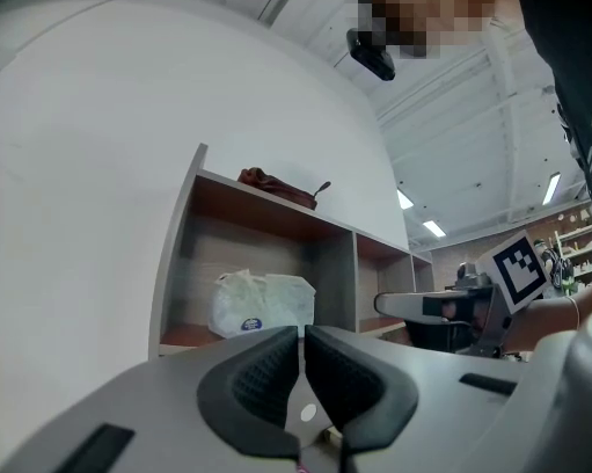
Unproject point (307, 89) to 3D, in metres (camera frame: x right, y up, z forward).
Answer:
(0.050, 0.711, 0.706)

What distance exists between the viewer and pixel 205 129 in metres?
0.367

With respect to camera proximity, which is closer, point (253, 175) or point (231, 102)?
point (253, 175)

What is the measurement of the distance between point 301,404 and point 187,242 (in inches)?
17.03

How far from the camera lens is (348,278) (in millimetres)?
336

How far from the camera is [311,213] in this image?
0.304 m

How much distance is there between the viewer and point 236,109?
433mm

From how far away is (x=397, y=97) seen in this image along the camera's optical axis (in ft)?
3.976

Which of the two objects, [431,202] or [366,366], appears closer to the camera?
[366,366]

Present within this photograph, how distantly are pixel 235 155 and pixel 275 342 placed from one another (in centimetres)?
42.2

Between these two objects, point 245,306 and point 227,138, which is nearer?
point 245,306

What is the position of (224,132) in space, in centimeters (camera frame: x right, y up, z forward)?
(-18.3, 26.3, 39.3)

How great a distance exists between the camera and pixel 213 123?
383 millimetres

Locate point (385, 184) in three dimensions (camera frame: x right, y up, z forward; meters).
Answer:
(0.490, 0.289, 0.883)

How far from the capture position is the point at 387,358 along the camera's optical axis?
5.9 centimetres

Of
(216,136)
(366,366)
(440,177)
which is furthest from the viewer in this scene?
(440,177)

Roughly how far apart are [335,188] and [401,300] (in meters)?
0.481

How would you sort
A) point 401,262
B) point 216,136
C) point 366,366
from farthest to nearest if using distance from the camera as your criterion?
point 401,262 > point 216,136 > point 366,366

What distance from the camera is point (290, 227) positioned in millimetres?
361

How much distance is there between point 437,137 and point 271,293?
7.297 ft

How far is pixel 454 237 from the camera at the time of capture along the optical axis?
331.5cm

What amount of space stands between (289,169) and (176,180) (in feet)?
0.951

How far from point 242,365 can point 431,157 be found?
2463 mm
